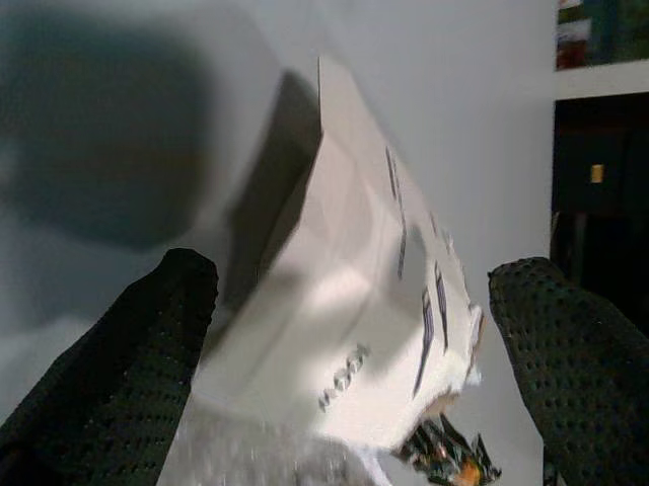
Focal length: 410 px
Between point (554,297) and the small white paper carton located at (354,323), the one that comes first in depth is point (554,297).
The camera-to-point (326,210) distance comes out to 3.6 inches.
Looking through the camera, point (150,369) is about 2.7 inches away.
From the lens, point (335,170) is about 3.8 inches away.
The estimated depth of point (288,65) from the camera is 4.8 inches.
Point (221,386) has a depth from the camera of 3.8 inches.
